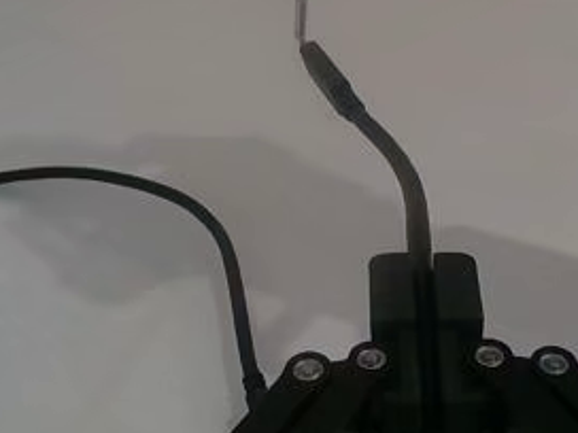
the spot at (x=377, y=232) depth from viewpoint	31.8 cm.
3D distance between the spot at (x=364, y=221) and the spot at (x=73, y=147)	14.3 cm.
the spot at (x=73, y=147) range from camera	38.7 cm.
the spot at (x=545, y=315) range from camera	27.7 cm.
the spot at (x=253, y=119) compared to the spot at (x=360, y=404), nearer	The spot at (x=360, y=404).
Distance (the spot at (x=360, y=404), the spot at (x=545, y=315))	15.5 cm.
